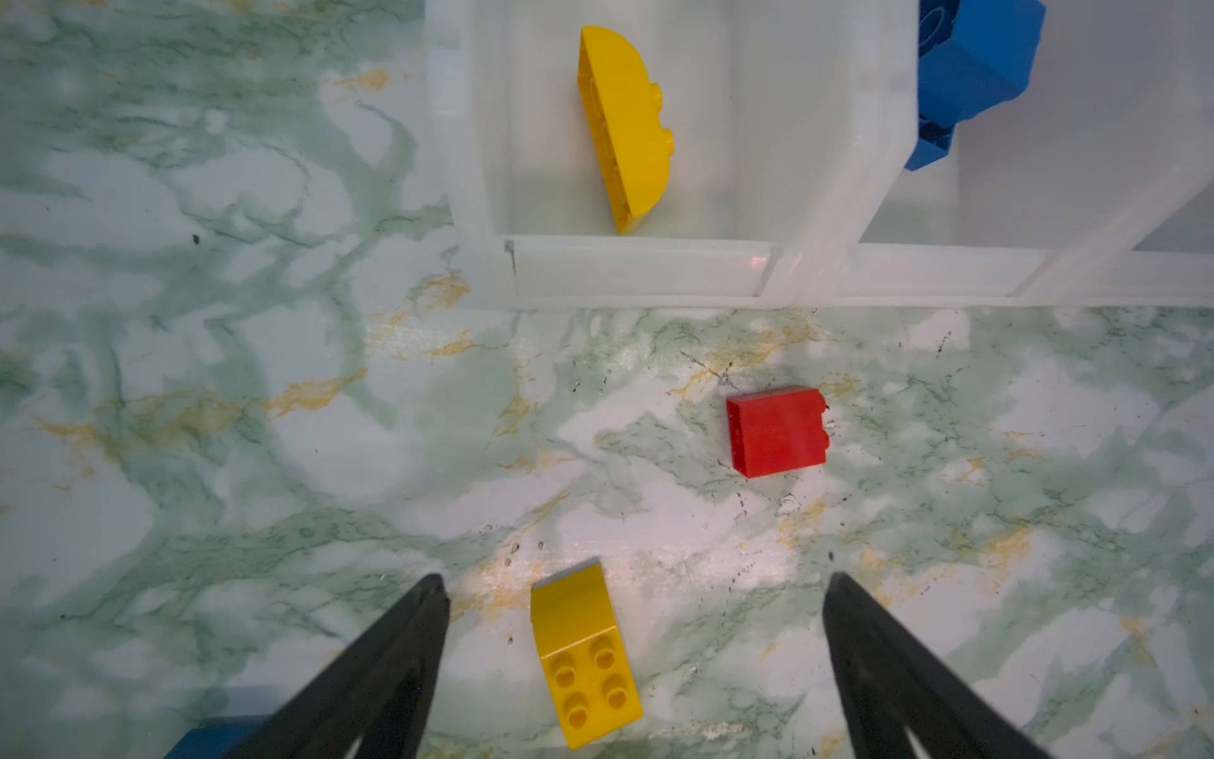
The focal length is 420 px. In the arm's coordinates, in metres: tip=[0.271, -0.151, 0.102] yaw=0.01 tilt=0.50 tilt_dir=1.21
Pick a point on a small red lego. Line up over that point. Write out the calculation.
Small red lego: at (778, 436)
Where the gripper would land: (584, 476)
Gap right in the picture ≈ 0.083 m
Gap up in the picture ≈ 0.017 m
Picture right, in the arm's axes = (cos(yaw), sin(yaw)) = (cos(0.01), sin(0.01)) = (1.000, 0.010)
Picture up, in the arm's axes = (-sin(yaw), cos(yaw)) = (-0.010, 1.000)
Move = gap right × picture right + gap up × picture up = 0.083 × (1.000, 0.010) + 0.017 × (-0.010, 1.000) = (0.083, 0.018) m
Target = tip + move = (0.271, -0.151) + (0.083, 0.018) = (0.354, -0.133) m
Distance to move = √(0.083² + 0.018²) = 0.085 m
Lined up to begin with (within 0.02 m)? 0.085 ≥ 0.02, so no
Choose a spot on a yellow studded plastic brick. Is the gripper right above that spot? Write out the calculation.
Yellow studded plastic brick: at (579, 644)
Where the gripper would land: (584, 476)
Gap right in the picture ≈ -0.004 m
Gap up in the picture ≈ -0.057 m
Picture right, in the arm's axes = (cos(yaw), sin(yaw)) = (cos(0.01), sin(0.01)) = (1.000, 0.010)
Picture up, in the arm's axes = (-sin(yaw), cos(yaw)) = (-0.010, 1.000)
Move = gap right × picture right + gap up × picture up = -0.004 × (1.000, 0.010) + (-0.057) × (-0.010, 1.000) = (-0.003, -0.057) m
Target = tip + move = (0.271, -0.151) + (-0.003, -0.057) = (0.268, -0.208) m
Distance to move = √((-0.003)² + (-0.057)²) = 0.057 m
Lined up (within 0.02 m)? 0.057 ≥ 0.02, so no
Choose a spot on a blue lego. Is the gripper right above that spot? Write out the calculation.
Blue lego: at (980, 38)
Where the gripper would land: (584, 476)
Gap right in the picture ≈ 0.135 m
Gap up in the picture ≈ 0.156 m
Picture right, in the arm's axes = (cos(yaw), sin(yaw)) = (cos(0.01), sin(0.01)) = (1.000, 0.010)
Picture up, in the arm's axes = (-sin(yaw), cos(yaw)) = (-0.010, 1.000)
Move = gap right × picture right + gap up × picture up = 0.135 × (1.000, 0.010) + 0.156 × (-0.010, 1.000) = (0.133, 0.157) m
Target = tip + move = (0.271, -0.151) + (0.133, 0.157) = (0.404, 0.006) m
Distance to move = √(0.133² + 0.157²) = 0.206 m
Lined up (within 0.02 m)? 0.206 ≥ 0.02, so no
